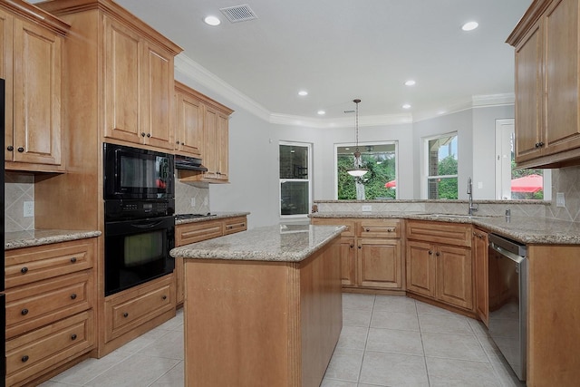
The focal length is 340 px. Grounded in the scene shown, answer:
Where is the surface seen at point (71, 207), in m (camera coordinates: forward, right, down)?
(2.44, -1.57, 0.10)

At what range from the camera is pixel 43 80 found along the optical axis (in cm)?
229

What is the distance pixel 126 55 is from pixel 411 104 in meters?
4.91

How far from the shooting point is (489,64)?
4242 millimetres

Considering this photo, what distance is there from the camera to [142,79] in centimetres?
275

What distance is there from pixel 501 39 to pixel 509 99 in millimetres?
2231

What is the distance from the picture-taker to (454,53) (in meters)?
3.92

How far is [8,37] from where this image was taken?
2066 millimetres

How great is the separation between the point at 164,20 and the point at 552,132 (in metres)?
3.15

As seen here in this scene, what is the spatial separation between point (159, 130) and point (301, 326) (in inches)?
86.4

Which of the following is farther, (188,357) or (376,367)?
(376,367)

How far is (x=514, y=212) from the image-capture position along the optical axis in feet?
10.6

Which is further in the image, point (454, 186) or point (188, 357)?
point (454, 186)

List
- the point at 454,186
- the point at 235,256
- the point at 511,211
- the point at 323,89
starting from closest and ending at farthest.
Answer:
the point at 235,256 → the point at 511,211 → the point at 323,89 → the point at 454,186

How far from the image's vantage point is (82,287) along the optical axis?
2.27 meters

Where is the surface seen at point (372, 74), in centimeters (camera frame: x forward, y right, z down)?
(455, 110, -159)

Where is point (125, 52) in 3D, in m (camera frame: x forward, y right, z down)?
(2.57, -1.25, -1.07)

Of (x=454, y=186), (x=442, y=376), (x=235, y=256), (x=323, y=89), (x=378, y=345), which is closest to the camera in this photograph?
(x=235, y=256)

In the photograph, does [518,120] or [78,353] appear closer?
[78,353]

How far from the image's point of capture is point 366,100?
5738mm

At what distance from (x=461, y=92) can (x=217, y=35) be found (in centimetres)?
398

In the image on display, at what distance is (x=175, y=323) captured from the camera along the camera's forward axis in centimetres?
304

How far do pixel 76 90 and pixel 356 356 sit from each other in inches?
108
